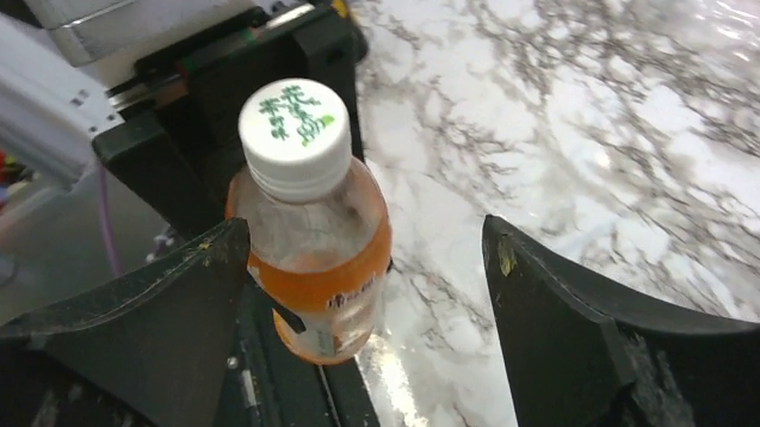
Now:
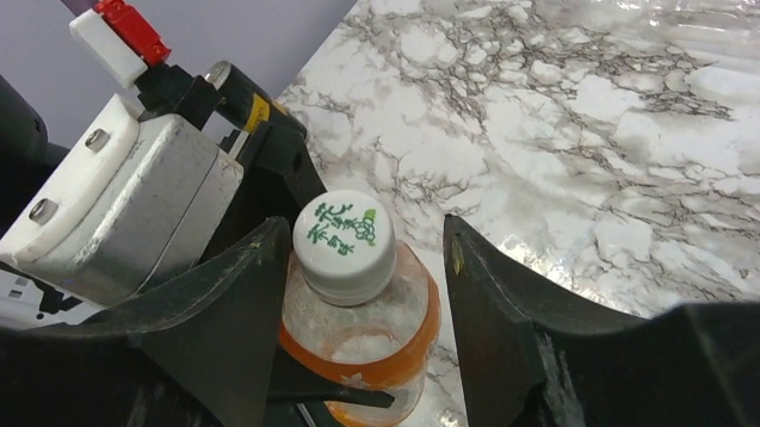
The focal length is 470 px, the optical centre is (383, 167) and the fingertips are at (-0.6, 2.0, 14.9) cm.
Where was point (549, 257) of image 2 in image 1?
[567, 234]
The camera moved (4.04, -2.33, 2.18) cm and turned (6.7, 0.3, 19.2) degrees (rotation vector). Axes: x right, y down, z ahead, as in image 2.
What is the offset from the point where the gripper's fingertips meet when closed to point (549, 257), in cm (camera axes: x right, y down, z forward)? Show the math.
Match in image 1: (567, 234)
Lens distortion: small
Corrected for the turn = (567, 234) rotated by (-6.7, -0.3, -19.2) degrees = (588, 224)
Disparity in x = 588 - 549 = 39 px
Pixels from centre = 588 - 383 = 205 px
Depth = (focal length * move right - pixels from centre * move ahead) / disparity = (470 * 4.04 - 205 * 2.18) / 39 = (1898.8 - 446.9) / 39 = 1451.9 / 39 = 37.2 cm
Right of the camera = (x - centre x) * depth / focal length = (549 - 383) * 37.2 / 470 = 13.1 cm
Down from the camera = (y - centre y) * depth / focal length = (257 - 167) * 37.2 / 470 = 7.1 cm
From the fingertips = (right, down, depth) - fingertips = (13.1, 7.1, 37.2) - (-0.6, 2.0, 14.9) = (13.7, 5.1, 22.3) cm
Between the fingers? no
